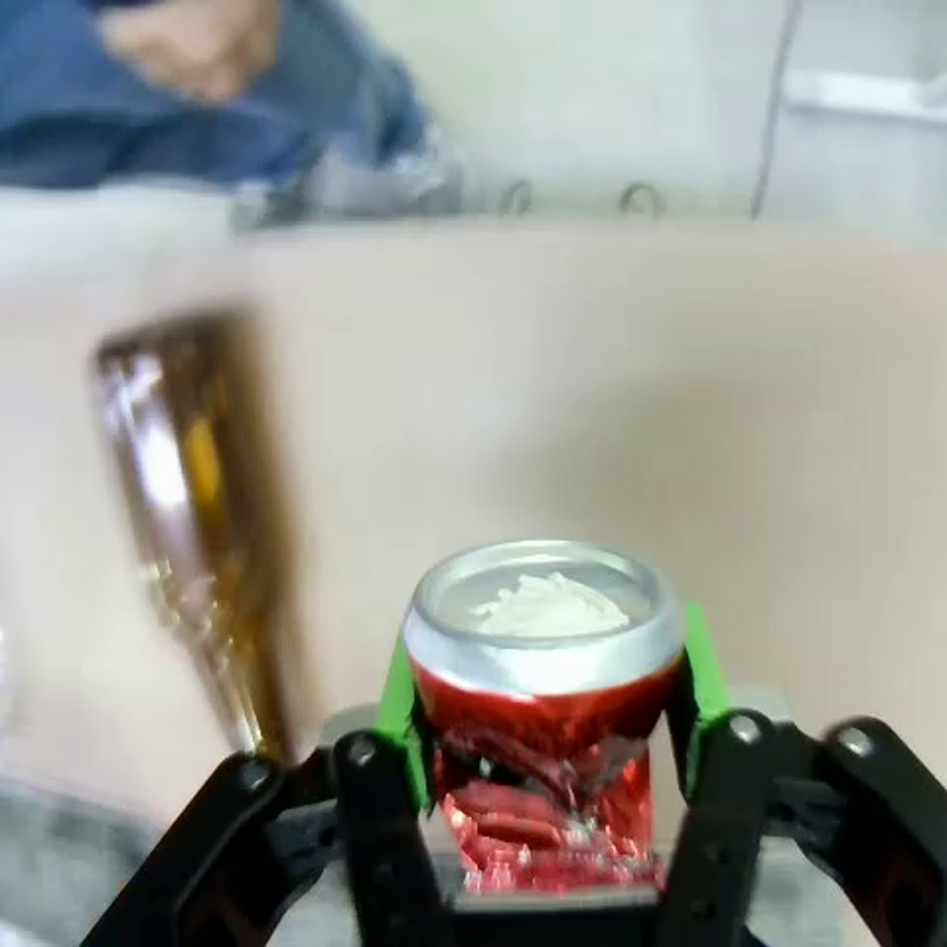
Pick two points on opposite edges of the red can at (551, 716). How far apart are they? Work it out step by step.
True size ≈ 4.0 cm
Opposite edges: (427, 716), (659, 716)
Size in pixels = 659 − 427 = 232 px
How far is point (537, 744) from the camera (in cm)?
11.3
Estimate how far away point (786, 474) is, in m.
0.250
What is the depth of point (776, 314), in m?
0.235
